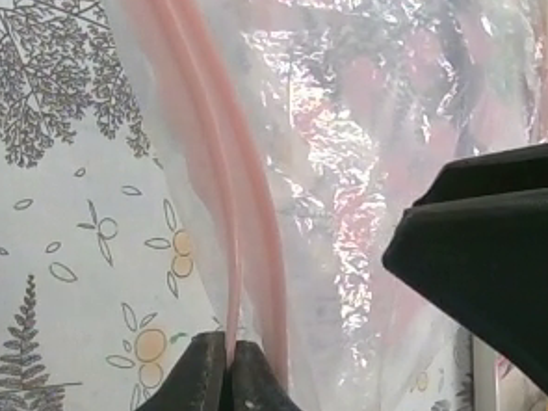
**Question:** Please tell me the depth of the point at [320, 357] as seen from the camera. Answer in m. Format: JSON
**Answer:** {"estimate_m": 0.302}

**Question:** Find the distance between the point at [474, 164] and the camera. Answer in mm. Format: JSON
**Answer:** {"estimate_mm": 140}

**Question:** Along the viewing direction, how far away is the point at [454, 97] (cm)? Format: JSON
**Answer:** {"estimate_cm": 38.2}

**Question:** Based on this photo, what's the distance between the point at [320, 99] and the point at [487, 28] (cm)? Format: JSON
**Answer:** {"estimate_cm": 14.4}

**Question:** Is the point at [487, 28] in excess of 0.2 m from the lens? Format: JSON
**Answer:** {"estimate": true}

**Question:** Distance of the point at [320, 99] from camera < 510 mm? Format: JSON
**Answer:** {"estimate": true}

